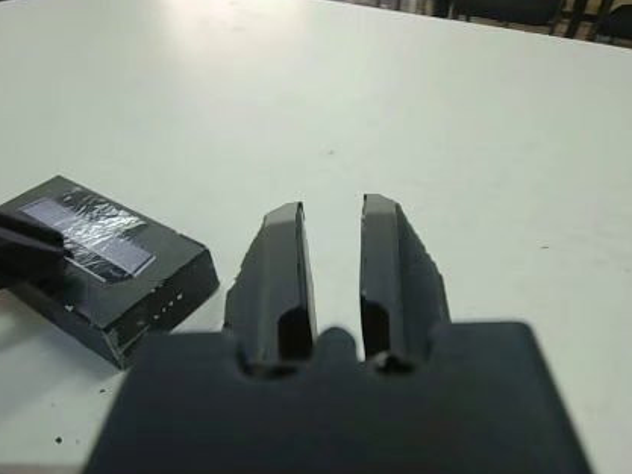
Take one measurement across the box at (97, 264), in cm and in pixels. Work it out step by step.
True span: about 6.0 cm
Edge pixels: (57, 325), (133, 211)
Span in pixels = sqrt((133 - 57)^2 + (325 - 211)^2) = 137 px
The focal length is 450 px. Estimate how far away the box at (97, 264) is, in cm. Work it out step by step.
Depth = focal length * true span / span in pixels = 450 * 6.0 / 137 = 19.7 cm
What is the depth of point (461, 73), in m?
0.442
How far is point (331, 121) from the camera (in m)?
0.357
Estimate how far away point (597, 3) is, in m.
2.237
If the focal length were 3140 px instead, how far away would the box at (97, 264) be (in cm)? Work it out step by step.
Depth = focal length * true span / span in pixels = 3140 * 6.0 / 137 = 137.5 cm
